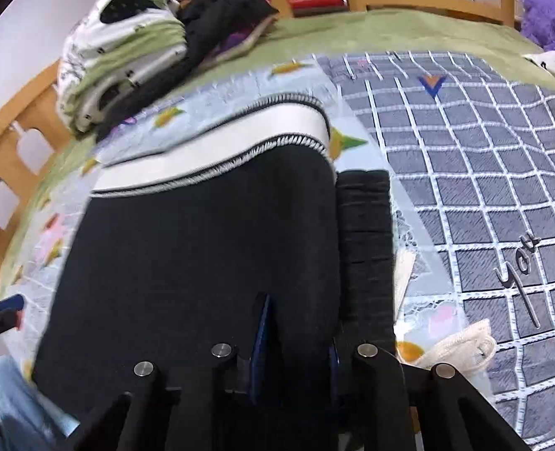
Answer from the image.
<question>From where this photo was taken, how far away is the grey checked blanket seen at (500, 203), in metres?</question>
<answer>approx. 0.160 m</answer>
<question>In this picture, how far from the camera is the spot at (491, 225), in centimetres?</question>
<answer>approx. 15.4 cm</answer>
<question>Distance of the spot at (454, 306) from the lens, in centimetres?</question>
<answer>approx. 13.2 cm</answer>
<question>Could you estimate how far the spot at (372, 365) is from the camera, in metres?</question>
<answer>approx. 0.067 m</answer>
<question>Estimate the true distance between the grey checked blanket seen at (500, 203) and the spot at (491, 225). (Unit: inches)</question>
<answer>approx. 1.1 in</answer>
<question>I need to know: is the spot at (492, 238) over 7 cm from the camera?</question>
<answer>yep</answer>
